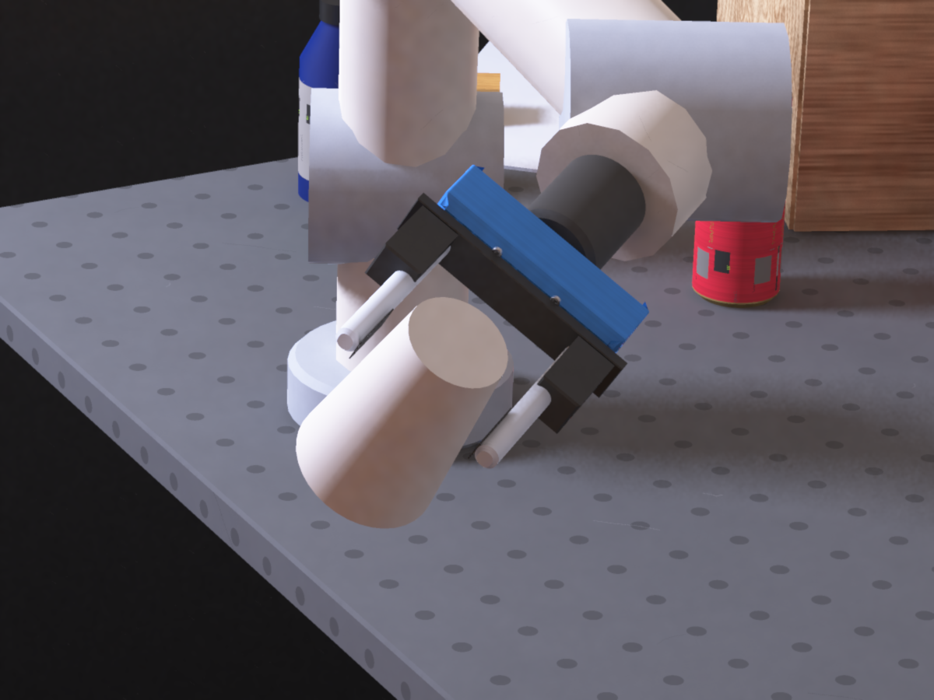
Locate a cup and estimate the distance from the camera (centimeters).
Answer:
[402, 414], 156.1 centimeters

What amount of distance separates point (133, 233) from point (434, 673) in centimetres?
59.2

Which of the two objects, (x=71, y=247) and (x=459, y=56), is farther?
(x=71, y=247)

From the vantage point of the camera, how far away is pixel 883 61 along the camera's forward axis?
7.527 feet

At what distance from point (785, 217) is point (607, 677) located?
2.029 feet

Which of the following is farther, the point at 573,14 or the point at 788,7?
the point at 788,7

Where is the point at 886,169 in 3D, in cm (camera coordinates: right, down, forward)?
(26.4, -11.3, 232.4)

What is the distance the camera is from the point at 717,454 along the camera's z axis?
2032mm

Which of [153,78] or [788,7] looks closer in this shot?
[788,7]

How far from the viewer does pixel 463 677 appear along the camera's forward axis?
1791 mm

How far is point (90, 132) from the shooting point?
2744mm

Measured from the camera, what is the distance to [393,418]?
1.56m

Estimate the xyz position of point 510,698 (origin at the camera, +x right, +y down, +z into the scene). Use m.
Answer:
(0.021, 0.168, 1.773)

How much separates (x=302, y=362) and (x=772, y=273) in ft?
1.08

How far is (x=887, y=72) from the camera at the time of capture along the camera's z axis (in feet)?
7.54

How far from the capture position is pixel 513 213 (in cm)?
166.4

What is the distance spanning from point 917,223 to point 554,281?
2.408 feet

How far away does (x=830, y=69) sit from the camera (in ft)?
7.52
